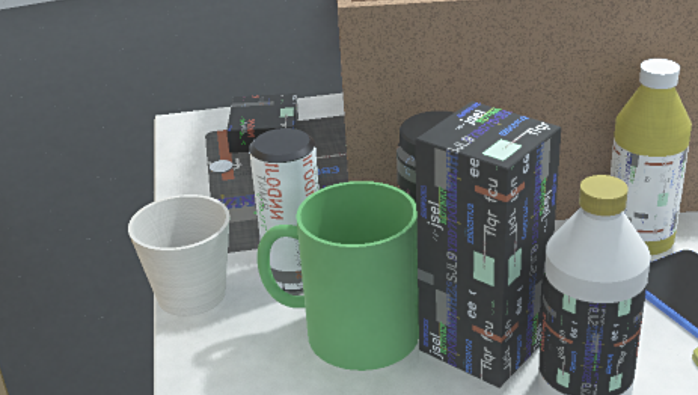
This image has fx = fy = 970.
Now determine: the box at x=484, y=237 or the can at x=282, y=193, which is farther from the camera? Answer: The can, I'd say.
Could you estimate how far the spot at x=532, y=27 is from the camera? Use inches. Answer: It's roughly 31.5 inches from the lens.
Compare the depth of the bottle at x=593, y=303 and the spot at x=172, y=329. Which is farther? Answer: The spot at x=172, y=329 is deeper.
